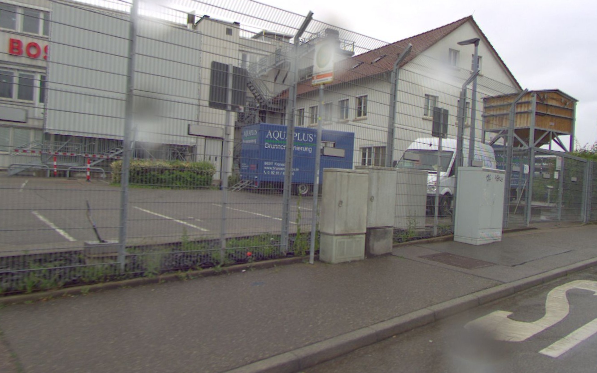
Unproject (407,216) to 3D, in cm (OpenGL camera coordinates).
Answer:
(227, -60, -967)

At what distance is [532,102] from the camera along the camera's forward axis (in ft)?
64.5

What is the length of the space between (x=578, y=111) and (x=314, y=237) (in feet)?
62.9

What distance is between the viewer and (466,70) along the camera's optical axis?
94.1 ft

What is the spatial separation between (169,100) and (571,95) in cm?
2089

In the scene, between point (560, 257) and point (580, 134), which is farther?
point (580, 134)

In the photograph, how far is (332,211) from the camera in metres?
6.87

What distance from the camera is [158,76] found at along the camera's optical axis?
16.8 ft

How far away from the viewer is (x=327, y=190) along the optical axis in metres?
6.95

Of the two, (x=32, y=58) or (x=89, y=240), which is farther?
(x=89, y=240)

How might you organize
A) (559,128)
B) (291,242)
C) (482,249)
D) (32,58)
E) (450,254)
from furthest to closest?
(559,128) → (482,249) → (450,254) → (291,242) → (32,58)

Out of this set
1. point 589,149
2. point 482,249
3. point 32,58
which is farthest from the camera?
point 589,149

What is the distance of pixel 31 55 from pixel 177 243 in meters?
2.91

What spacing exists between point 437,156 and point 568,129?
14.7 meters

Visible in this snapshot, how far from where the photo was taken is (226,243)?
21.2 ft

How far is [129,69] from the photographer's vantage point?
494 centimetres

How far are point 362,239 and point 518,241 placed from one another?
451cm

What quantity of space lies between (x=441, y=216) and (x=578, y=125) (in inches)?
592

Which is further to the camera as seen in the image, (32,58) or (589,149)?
(589,149)

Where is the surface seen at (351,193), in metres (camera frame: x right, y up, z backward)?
(0.81, -0.10, -7.03)

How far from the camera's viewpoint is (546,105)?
19.9 m

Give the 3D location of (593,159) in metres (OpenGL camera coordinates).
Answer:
(10.04, 0.91, -16.31)

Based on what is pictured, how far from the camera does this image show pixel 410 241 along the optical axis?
28.8 feet
